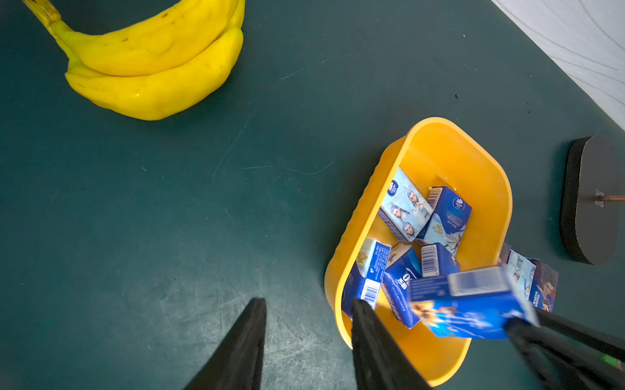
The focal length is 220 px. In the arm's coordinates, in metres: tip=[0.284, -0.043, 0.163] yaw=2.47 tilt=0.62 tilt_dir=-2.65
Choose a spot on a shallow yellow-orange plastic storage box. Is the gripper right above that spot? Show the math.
Shallow yellow-orange plastic storage box: pixel (439, 156)
Spot straight below the gripper: (271, 252)
Error right in the image ≈ 0.214 m
Error up in the image ≈ 0.109 m
Image right, in the arm's axes = (cos(yaw), sin(yaw)) = (cos(2.47), sin(2.47)) = (-0.783, 0.622)
Image up, in the arm's axes = (-sin(yaw), cos(yaw)) = (-0.622, -0.783)
Move = error right × image right + error up × image up = 0.214 × (-0.783, 0.622) + 0.109 × (-0.622, -0.783) = (-0.235, 0.048) m
Goal = tip + move = (0.284, -0.043) + (-0.235, 0.048) = (0.049, 0.005) m
Distance to move = √((-0.235)² + 0.048²) = 0.240 m
Lined up (within 0.02 m)? 0.240 ≥ 0.02, so no
